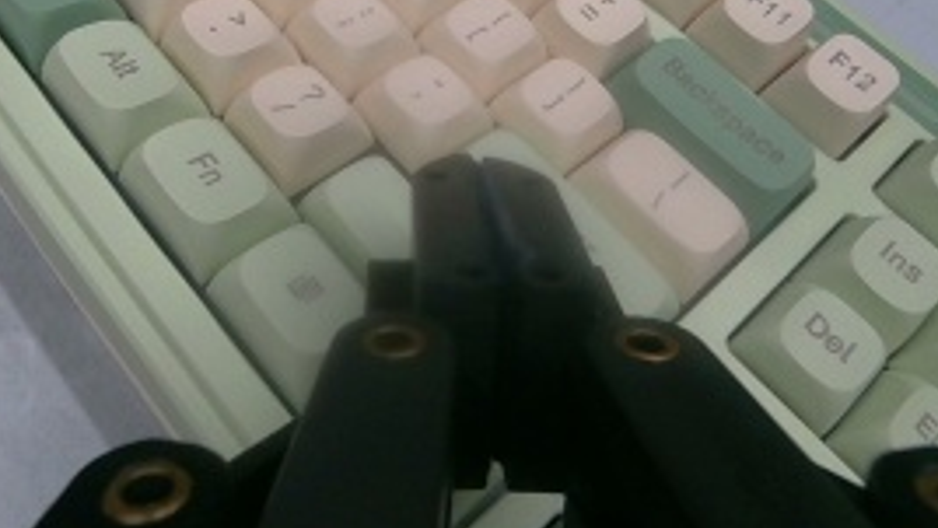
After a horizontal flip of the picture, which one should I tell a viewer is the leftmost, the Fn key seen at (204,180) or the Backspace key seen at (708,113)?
the Backspace key
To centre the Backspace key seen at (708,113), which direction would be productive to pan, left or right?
right
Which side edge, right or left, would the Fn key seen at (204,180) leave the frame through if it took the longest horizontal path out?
right
